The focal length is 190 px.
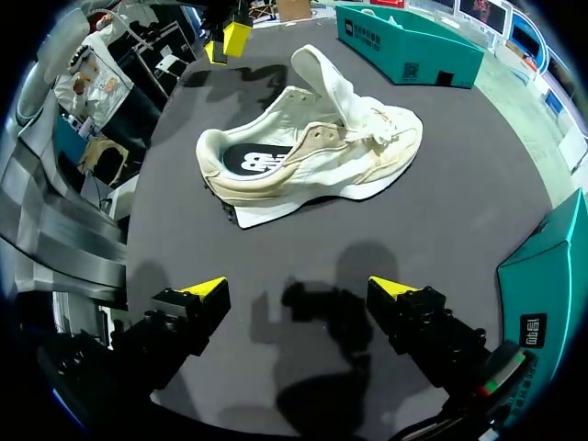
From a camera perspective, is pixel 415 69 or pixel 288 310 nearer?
pixel 288 310

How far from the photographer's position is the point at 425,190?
0.739 ft

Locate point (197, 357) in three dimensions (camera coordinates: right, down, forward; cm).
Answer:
(-13.8, 20.2, 18.5)

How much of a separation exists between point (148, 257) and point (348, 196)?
0.34 m

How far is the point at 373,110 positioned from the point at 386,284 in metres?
0.17

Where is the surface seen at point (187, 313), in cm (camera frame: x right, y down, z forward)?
(-4.3, 4.0, 6.0)

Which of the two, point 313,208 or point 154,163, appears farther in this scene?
point 154,163

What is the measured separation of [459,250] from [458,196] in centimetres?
8.1

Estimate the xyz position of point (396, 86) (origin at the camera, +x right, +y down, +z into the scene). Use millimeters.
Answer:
(211, -267, 317)

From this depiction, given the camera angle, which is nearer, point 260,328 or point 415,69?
point 260,328

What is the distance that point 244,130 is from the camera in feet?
0.67

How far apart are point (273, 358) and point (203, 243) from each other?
178 millimetres

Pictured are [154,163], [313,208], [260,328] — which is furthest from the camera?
[154,163]

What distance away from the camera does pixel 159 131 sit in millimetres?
399

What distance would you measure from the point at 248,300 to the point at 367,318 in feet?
0.46

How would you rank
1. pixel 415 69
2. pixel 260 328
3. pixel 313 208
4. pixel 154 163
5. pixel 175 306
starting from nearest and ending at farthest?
1. pixel 175 306
2. pixel 260 328
3. pixel 313 208
4. pixel 415 69
5. pixel 154 163

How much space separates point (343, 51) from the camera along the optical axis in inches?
16.10

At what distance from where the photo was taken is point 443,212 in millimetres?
209

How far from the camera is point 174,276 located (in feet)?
0.78

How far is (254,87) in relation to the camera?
1.250 feet

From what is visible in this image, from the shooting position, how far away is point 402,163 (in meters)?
0.20

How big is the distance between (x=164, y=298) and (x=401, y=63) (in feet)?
1.55

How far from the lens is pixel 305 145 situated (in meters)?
0.16
